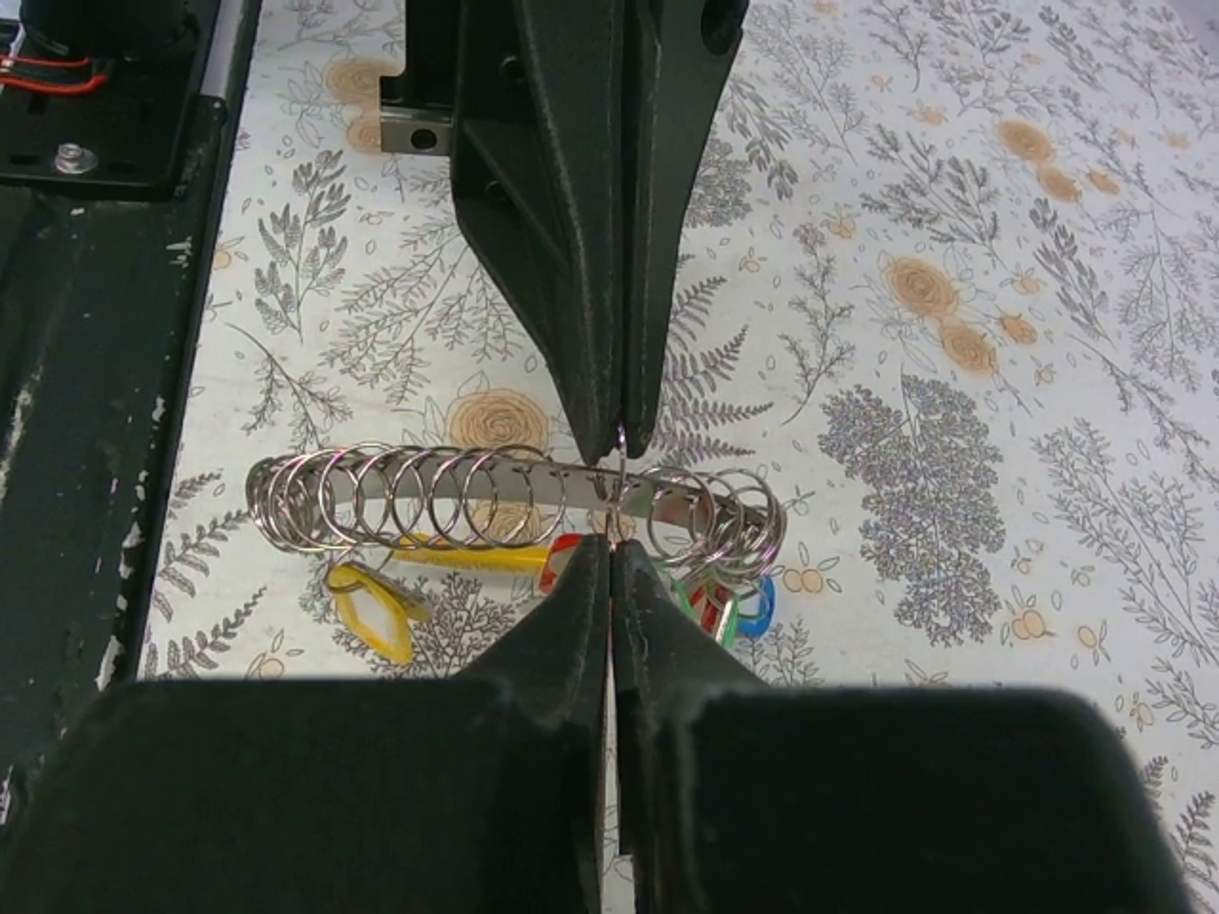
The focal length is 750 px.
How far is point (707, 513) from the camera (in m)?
0.179
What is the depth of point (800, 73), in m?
0.457
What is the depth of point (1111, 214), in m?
0.453
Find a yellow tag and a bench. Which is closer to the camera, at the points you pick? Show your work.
Yellow tag: at (370, 606), depth ~ 24.1 cm
Bench: at (1069, 343), depth ~ 38.5 cm
Depths: 24.1 < 38.5
Closer to the camera: yellow tag
